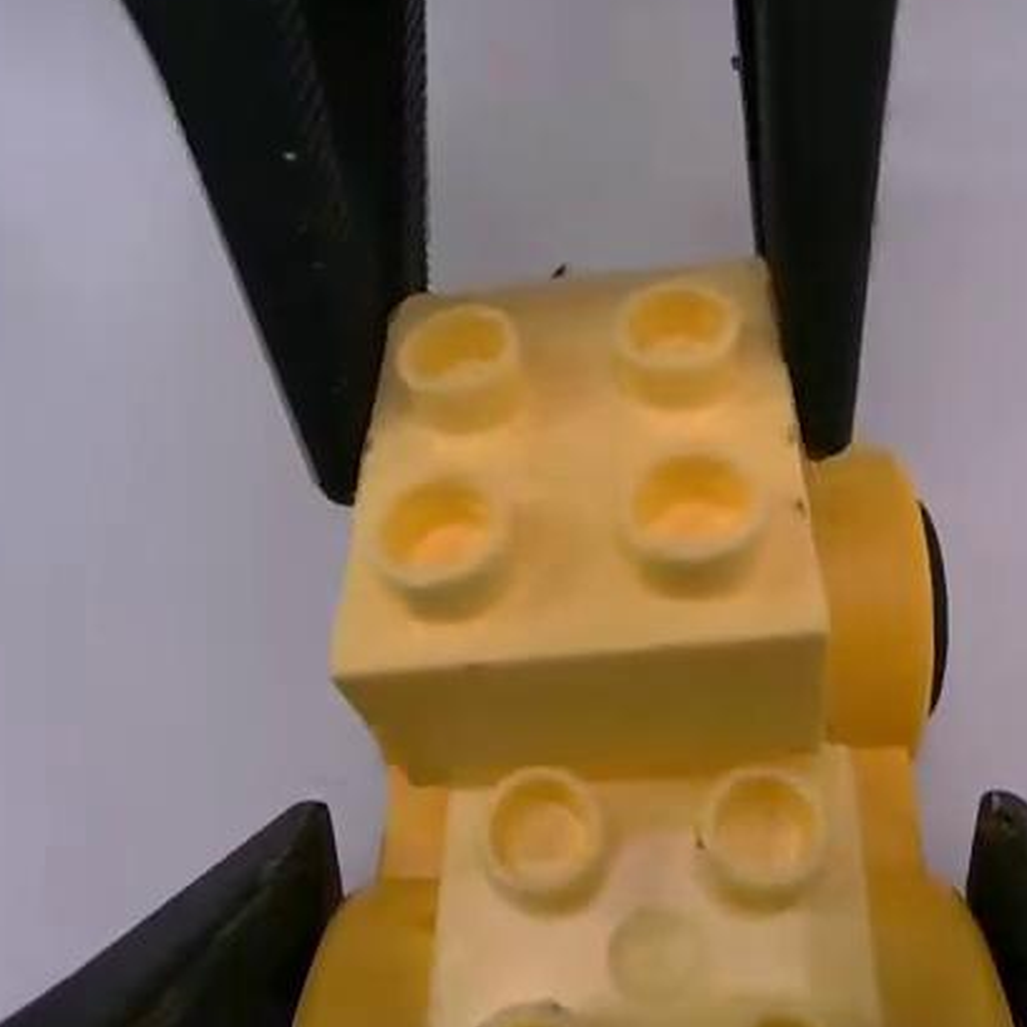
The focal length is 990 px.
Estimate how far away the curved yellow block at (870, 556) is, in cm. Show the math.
Physical size ≈ 3.0 cm
Edge pixels: (863, 449), (885, 745)
Apparent size = √((885 - 863)² + (745 - 449)²) = 297 px
Depth = focal length · physical size / apparent size = 990 · 3.0 / 297 = 10.0 cm
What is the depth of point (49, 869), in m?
0.111
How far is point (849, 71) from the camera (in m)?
0.066
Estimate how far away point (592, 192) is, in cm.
17.4
